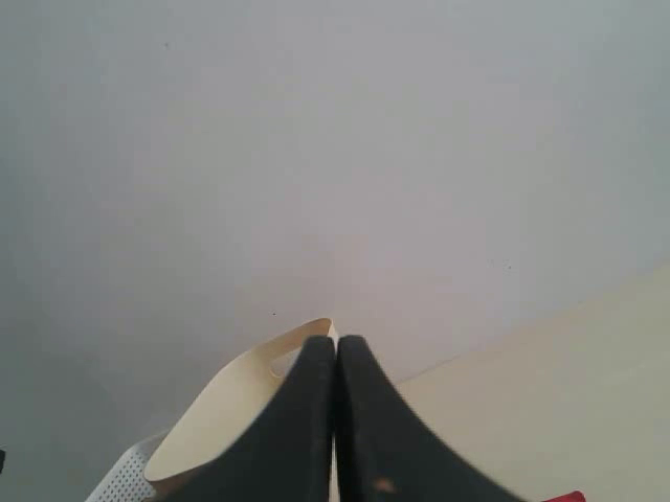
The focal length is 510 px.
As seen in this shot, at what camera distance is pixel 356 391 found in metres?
0.090

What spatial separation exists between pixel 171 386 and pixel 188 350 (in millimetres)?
64

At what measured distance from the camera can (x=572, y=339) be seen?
0.580 meters

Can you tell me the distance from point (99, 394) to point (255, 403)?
0.250 metres

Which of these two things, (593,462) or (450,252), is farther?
(450,252)

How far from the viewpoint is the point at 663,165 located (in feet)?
1.933

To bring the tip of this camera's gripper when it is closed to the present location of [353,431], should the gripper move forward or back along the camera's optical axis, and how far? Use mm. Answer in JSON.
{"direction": "back", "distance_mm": 40}

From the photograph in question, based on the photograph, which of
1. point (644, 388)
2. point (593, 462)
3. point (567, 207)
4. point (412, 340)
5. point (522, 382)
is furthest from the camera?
point (412, 340)

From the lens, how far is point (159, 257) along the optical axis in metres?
0.687

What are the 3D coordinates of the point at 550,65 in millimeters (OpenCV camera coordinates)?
(239, -183, 574)

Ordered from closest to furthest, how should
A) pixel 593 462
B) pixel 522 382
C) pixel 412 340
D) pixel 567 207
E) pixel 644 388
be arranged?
pixel 593 462 < pixel 644 388 < pixel 522 382 < pixel 567 207 < pixel 412 340

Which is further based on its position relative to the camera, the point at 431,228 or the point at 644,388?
the point at 431,228

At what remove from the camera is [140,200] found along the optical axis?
668 millimetres

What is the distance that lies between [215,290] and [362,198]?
0.770ft

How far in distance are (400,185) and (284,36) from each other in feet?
0.724

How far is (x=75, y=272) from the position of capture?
2.314 feet

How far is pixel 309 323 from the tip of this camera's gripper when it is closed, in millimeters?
552

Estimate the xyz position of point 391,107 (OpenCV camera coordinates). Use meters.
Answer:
(0.068, -0.145, 0.604)

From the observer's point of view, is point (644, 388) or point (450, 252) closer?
point (644, 388)

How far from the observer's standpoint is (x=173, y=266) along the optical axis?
27.07 inches

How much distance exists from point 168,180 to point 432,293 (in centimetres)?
36.6

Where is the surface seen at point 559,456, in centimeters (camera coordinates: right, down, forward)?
(18.9, 18.9, 43.6)

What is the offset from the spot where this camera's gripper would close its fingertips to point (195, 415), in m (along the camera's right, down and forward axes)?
(-0.154, 0.175, 0.461)

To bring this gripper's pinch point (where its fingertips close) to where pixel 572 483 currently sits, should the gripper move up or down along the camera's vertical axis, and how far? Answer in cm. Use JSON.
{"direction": "down", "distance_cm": 16.5}

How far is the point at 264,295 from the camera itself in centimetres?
68.5

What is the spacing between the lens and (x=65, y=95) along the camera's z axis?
0.643 m

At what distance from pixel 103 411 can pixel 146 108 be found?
1.460 ft
